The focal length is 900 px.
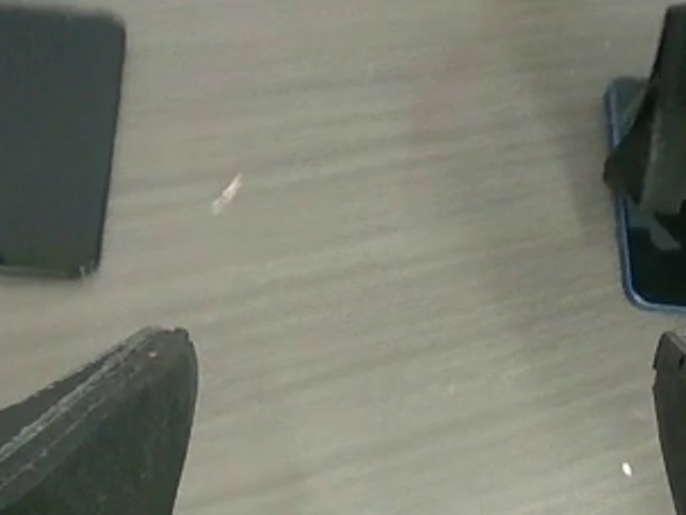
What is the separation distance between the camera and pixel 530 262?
0.462 metres

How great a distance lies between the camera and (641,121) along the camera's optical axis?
0.442 m

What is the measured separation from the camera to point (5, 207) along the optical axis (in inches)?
16.51

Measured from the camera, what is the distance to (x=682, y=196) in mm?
412

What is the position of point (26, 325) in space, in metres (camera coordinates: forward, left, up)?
(0.407, 0.137, -0.030)

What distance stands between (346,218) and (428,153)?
2.44 inches

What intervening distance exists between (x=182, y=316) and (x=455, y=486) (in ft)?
0.484

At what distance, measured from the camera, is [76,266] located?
0.414 metres

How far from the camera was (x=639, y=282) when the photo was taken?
461 mm

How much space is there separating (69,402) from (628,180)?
1.297ft

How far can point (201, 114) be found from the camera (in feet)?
1.523

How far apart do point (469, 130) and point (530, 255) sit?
0.079 meters

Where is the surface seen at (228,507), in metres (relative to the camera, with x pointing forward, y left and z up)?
(0.389, 0.048, -0.106)

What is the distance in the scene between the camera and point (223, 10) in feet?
1.619

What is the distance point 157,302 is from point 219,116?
0.105 meters

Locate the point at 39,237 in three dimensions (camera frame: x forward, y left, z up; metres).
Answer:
(0.416, 0.135, 0.009)

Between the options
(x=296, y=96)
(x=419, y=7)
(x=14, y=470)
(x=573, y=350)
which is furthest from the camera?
(x=419, y=7)

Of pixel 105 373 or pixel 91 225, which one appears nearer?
pixel 105 373

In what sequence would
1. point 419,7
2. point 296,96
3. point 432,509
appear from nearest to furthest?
point 432,509 < point 296,96 < point 419,7

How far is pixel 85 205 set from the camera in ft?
1.397

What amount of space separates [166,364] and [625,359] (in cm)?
35.7

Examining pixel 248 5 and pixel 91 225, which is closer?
pixel 91 225

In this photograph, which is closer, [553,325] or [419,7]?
[553,325]
